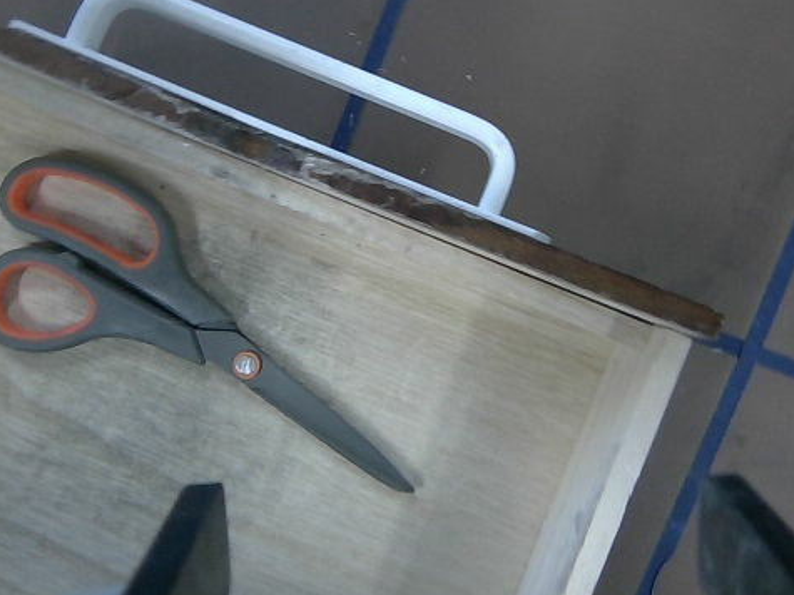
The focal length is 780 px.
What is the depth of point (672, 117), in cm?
40.6
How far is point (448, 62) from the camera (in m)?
0.411
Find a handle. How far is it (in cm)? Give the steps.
Position in the image: (71, 203)
Opposite edges: (107, 270), (149, 196)
Size in the image = √((149 - 107)² + (270 - 196)²) = 85 px
Physical size ≈ 3.3 cm
Distance = focal length · physical size / size in the image = 780 · 3.3 / 85 = 30.3 cm
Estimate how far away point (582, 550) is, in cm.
25.2
